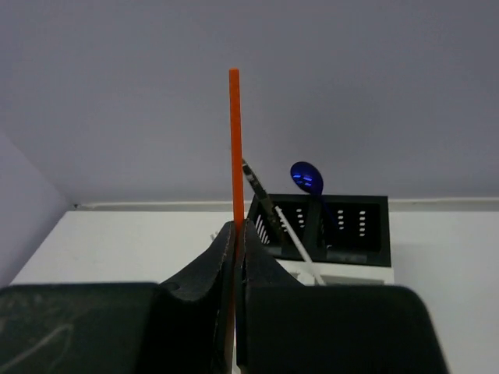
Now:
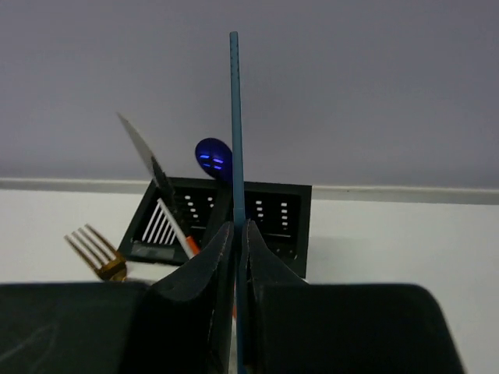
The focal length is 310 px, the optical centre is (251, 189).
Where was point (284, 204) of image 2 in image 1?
[362, 212]
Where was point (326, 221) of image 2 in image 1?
[397, 230]
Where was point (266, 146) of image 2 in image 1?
[339, 167]
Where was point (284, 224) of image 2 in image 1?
[362, 230]
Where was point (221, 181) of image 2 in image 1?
[312, 195]
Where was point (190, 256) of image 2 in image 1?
[298, 250]
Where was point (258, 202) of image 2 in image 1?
[340, 211]
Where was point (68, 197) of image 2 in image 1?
[171, 216]
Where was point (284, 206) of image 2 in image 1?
[363, 214]
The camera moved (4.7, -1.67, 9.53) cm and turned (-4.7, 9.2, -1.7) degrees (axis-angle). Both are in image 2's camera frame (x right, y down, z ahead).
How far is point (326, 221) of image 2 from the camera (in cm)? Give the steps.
Match in image 1: (397, 230)
Lens distortion: small
Corrected for the turn = (397, 230) rotated by (4.7, -9.2, 1.7) degrees = (338, 206)
Shift in y = 206 - 221 = -15 px
Pixels from centre = 206 - 189 = 17 px
Depth = (focal length * move down - pixels from centre * move ahead) / shift = (310 * (-1.67) - 17 * 9.53) / (-15) = (-517.7 - 162.01) / (-15) = -679.71 / (-15) = 45.3 cm
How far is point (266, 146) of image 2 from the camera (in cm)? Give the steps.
Match in image 1: (339, 167)
Lens distortion: small
Corrected for the turn = (339, 167) rotated by (4.7, -9.2, 1.7) degrees = (289, 144)
Shift in x = 289 - 266 = 23 px
Pixels from centre = 289 - 251 = 38 px
Depth = (focal length * move right - pixels from centre * move ahead) / shift = (310 * 4.7 - 38 * 9.53) / 23 = (1457 - 362.14) / 23 = 1094.86 / 23 = 47.6 cm
